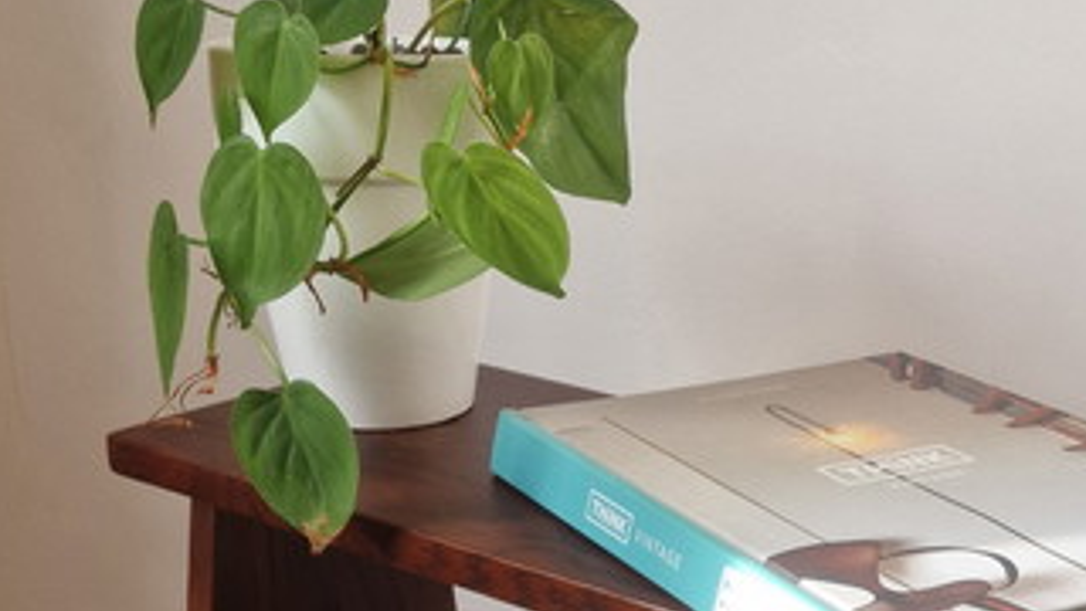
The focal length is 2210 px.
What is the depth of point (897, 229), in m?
1.177
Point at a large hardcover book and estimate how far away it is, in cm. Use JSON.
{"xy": [914, 524], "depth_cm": 76.5}
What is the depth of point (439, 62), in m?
0.864
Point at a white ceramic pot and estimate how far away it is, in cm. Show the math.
Pixel: (334, 307)
Edges: (375, 69), (388, 426)
Apparent size = sqrt((388 - 375)**2 + (426 - 69)**2) = 357 px
Real size ~ 14.4 cm
Depth = focal length * real size / apparent size = 2210 * 14.4 / 357 = 89.1 cm
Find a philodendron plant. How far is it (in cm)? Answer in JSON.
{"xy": [300, 212], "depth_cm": 77.8}
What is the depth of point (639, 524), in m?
0.789
